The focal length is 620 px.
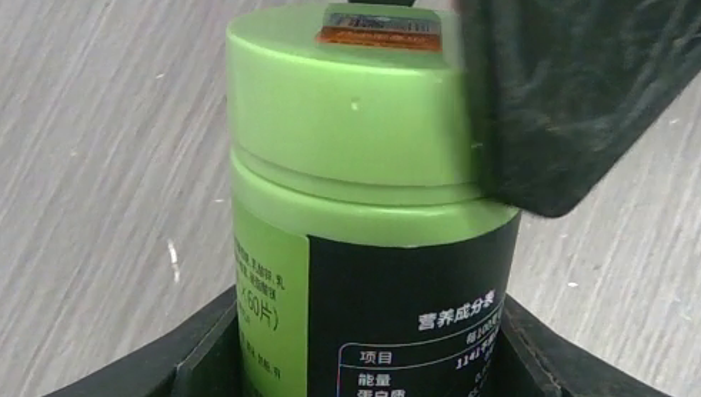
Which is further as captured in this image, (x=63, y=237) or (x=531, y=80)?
(x=63, y=237)

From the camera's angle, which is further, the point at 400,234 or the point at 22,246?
the point at 22,246

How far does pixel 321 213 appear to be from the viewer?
8.5 cm

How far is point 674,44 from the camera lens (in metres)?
0.069

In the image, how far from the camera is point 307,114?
0.081 m

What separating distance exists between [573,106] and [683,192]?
0.272 meters

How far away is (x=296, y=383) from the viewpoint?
0.327 ft

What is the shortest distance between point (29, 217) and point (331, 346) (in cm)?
33.7

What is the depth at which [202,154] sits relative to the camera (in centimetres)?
36.1

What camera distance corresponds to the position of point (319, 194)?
0.278ft

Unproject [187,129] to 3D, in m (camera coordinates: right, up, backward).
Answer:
(-0.095, 0.040, -0.366)

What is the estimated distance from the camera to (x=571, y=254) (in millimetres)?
307

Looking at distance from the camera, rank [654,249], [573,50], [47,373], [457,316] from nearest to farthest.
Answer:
1. [573,50]
2. [457,316]
3. [654,249]
4. [47,373]

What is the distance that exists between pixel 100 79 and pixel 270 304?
1.091 feet

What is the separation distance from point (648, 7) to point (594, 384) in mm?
49

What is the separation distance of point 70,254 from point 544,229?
0.877 feet

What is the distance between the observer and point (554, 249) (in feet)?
1.017

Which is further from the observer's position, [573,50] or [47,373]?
[47,373]

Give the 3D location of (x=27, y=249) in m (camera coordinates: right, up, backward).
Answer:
(-0.190, -0.030, -0.369)

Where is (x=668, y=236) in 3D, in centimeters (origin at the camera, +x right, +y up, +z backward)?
(15.9, -1.9, -30.0)

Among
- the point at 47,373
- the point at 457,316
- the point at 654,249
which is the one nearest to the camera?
the point at 457,316

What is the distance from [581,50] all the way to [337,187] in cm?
3.5

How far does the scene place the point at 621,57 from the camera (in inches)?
2.73
